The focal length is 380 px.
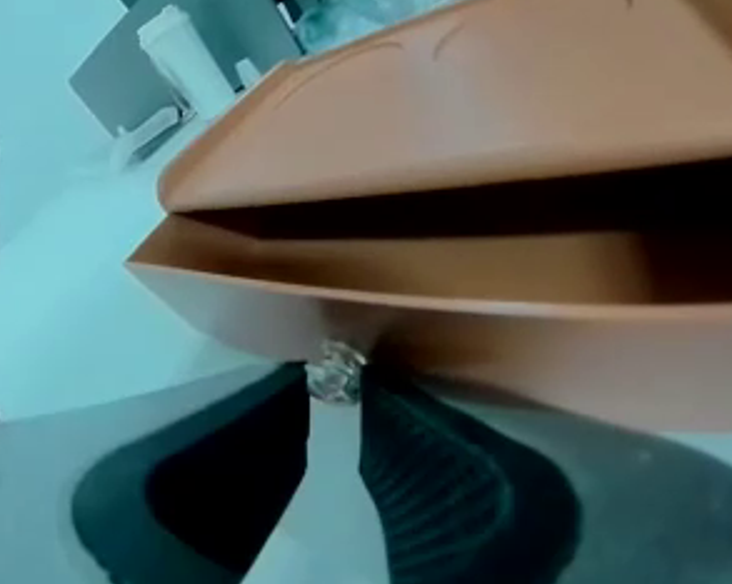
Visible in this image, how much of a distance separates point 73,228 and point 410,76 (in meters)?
0.66

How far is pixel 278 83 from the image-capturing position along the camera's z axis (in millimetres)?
221

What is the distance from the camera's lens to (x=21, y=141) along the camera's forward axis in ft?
3.88

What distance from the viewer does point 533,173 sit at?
81 millimetres

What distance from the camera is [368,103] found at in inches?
5.43

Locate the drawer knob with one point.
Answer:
(338, 375)

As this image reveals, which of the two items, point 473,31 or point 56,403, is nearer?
point 473,31

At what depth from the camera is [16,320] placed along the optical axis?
0.40 meters

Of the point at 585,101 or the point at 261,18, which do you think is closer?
the point at 585,101

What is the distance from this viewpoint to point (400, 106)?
0.12 m

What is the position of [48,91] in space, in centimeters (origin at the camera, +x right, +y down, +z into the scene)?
(-145.2, -81.8, 120.5)

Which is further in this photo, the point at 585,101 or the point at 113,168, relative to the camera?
the point at 113,168

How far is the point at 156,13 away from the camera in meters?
0.50

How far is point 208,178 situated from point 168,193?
0.094ft

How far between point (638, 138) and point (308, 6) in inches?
29.36

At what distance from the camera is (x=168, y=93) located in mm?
671

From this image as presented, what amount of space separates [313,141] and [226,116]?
97 mm

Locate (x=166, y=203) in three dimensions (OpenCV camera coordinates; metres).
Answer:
(-0.102, -0.041, 0.173)
